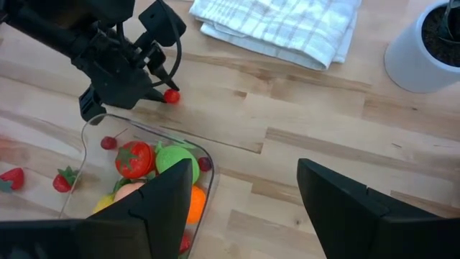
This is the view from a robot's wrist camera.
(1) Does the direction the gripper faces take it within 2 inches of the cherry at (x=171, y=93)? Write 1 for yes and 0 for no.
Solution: 0
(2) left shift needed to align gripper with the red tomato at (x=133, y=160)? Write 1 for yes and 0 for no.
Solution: 1
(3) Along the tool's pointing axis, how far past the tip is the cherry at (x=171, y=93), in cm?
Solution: Approximately 26.8 centimeters.
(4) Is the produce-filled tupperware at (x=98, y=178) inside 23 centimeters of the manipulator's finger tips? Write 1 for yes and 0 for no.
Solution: 0
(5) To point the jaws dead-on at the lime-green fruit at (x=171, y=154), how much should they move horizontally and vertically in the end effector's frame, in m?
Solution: You'd move 0.089 meters left and 0.090 meters down.
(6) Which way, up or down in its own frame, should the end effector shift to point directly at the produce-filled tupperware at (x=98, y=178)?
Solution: You'd move down.
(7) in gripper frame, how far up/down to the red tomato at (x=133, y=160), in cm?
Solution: Go 9.7 centimeters down.
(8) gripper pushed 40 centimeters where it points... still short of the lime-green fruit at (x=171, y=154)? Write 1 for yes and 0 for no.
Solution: 0
